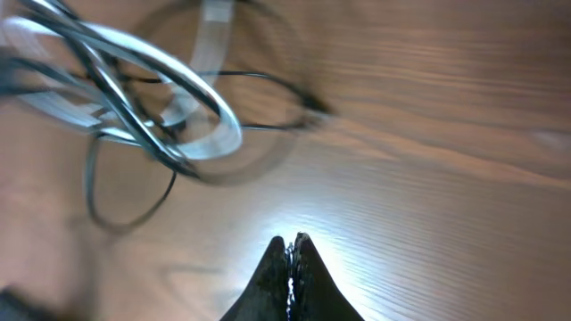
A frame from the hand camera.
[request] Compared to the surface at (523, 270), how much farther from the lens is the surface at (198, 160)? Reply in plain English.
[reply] Depth-wise, the surface at (198, 160) exceeds the surface at (523, 270) by 5.0 in.
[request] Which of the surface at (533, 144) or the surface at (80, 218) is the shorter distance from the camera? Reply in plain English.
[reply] Looking at the surface at (533, 144) and the surface at (80, 218), the camera sits closer to the surface at (533, 144).
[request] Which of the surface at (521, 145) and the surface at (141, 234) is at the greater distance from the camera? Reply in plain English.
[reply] Comparing the surface at (521, 145) with the surface at (141, 234), the object at greater depth is the surface at (141, 234).
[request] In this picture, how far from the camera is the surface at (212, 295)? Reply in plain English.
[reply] The camera depth at the surface at (212, 295) is 14.4 in.
